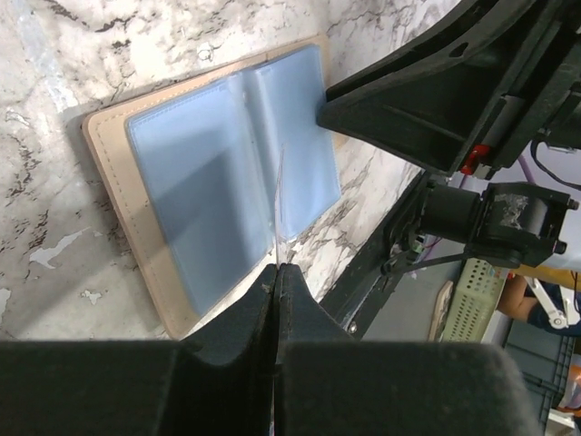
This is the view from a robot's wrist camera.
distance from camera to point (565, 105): 182 mm
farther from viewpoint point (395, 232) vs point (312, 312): Point (395, 232)
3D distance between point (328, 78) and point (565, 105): 130 mm
